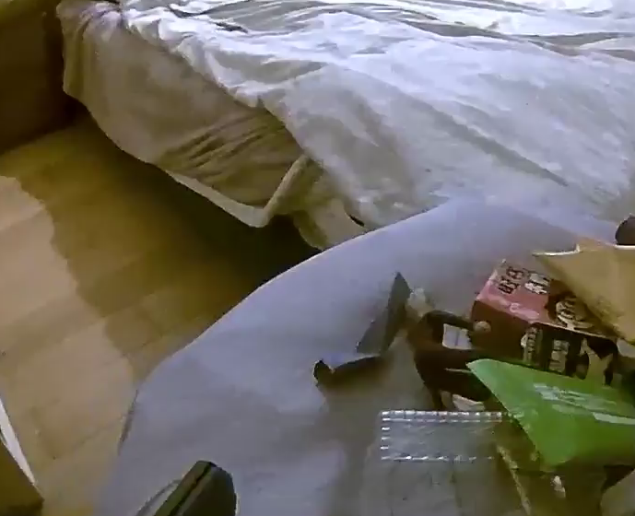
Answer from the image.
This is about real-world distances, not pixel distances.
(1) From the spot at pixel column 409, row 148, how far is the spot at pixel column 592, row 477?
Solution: approx. 47.8 cm
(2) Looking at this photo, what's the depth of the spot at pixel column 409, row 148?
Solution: approx. 65.5 cm
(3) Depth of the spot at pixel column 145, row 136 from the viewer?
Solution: approx. 128.6 cm
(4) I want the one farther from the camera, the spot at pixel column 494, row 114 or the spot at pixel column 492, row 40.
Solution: the spot at pixel column 492, row 40
